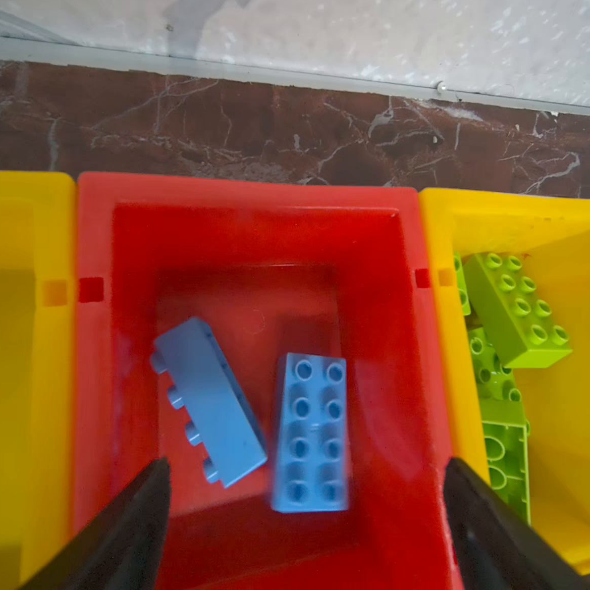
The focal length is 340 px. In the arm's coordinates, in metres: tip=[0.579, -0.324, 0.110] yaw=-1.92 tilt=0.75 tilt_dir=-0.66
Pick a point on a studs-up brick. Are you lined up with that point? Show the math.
Studs-up brick: pixel (312, 429)
Where the gripper would land if lowered vertically: (272, 442)
Gap right in the picture ≈ 0.018 m
Gap up in the picture ≈ 0.003 m
Picture right, in the arm's axes = (cos(yaw), sin(yaw)) = (cos(-1.92), sin(-1.92)) = (-0.342, -0.940)
Picture up, in the arm's axes = (-sin(yaw), cos(yaw)) = (0.940, -0.342)
Move = gap right × picture right + gap up × picture up = 0.018 × (-0.342, -0.940) + 0.003 × (0.940, -0.342) = (-0.003, -0.018) m
Target = tip + move = (0.579, -0.324) + (-0.003, -0.018) = (0.576, -0.342) m
Length of the move = √((-0.003)² + (-0.018)²) = 0.018 m
Lined up (within 0.02 m)? 0.018 < 0.02, so yes
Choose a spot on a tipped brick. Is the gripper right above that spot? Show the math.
Tipped brick: pixel (211, 399)
Where the gripper would land if lowered vertically: (272, 442)
Gap right in the picture ≈ -0.026 m
Gap up in the picture ≈ 0.016 m
Picture right, in the arm's axes = (cos(yaw), sin(yaw)) = (cos(-1.92), sin(-1.92)) = (-0.342, -0.940)
Picture up, in the arm's axes = (-sin(yaw), cos(yaw)) = (0.940, -0.342)
Move = gap right × picture right + gap up × picture up = -0.026 × (-0.342, -0.940) + 0.016 × (0.940, -0.342) = (0.024, 0.019) m
Target = tip + move = (0.579, -0.324) + (0.024, 0.019) = (0.603, -0.305) m
Length of the move = √(0.024² + 0.019²) = 0.031 m
Lined up (within 0.02 m)? 0.031 ≥ 0.02, so no
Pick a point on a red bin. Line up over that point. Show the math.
Red bin: pixel (243, 194)
Where the gripper would land if lowered vertically: (272, 442)
Gap right in the picture ≈ -0.020 m
Gap up in the picture ≈ 0.082 m
Picture right, in the arm's axes = (cos(yaw), sin(yaw)) = (cos(-1.92), sin(-1.92)) = (-0.342, -0.940)
Picture up, in the arm's axes = (-sin(yaw), cos(yaw)) = (0.940, -0.342)
Move = gap right × picture right + gap up × picture up = -0.020 × (-0.342, -0.940) + 0.082 × (0.940, -0.342) = (0.084, -0.009) m
Target = tip + move = (0.579, -0.324) + (0.084, -0.009) = (0.663, -0.333) m
Length of the move = √(0.084² + (-0.009)²) = 0.084 m
Lined up already (within 0.02 m)? 0.084 ≥ 0.02, so no
